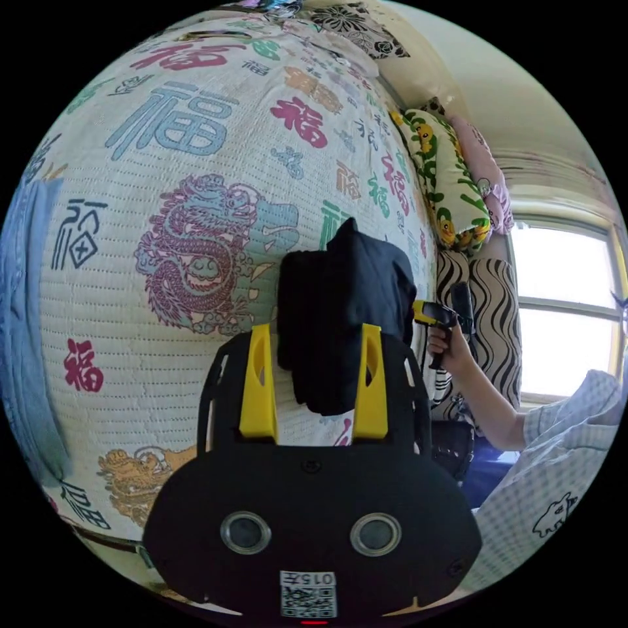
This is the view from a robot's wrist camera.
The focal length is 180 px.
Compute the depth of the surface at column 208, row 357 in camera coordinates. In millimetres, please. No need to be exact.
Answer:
170
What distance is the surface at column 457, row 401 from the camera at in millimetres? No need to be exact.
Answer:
877
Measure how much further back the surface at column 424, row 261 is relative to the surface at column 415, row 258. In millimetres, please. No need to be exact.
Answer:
119
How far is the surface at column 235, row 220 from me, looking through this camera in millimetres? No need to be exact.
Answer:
177
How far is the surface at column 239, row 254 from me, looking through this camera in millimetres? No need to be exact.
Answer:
185
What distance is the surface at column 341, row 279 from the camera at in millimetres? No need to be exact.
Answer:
179
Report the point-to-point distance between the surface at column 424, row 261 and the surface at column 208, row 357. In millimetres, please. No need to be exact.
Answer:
882
